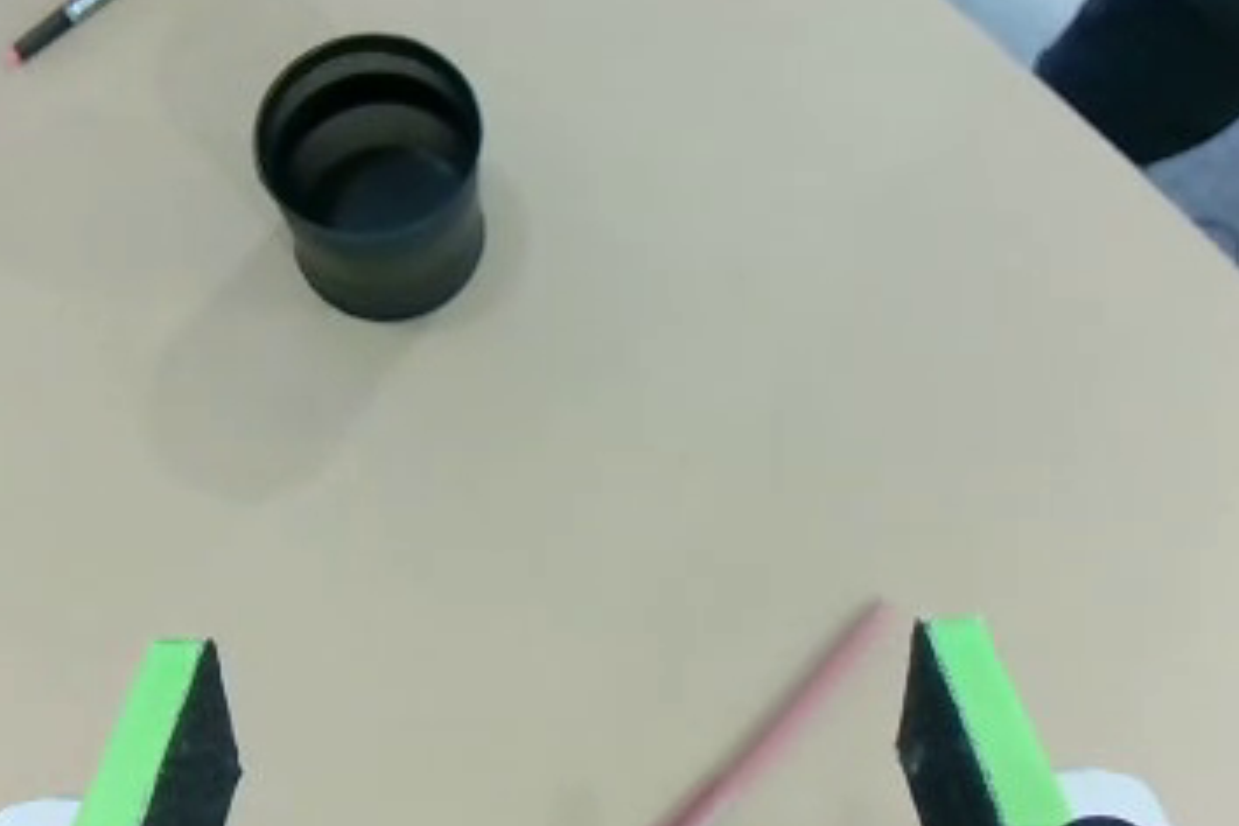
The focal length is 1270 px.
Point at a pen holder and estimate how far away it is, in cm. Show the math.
Location: (372, 127)
Edges: (365, 36), (374, 319)
Size in pixels = √((374 - 365)² + (319 - 36)²) = 283 px
Real size ≈ 11.5 cm
Depth = focal length × real size / size in pixels = 1270 × 11.5 / 283 = 51.6 cm
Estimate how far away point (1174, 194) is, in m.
1.587
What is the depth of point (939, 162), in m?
0.561
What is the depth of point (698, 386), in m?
0.525
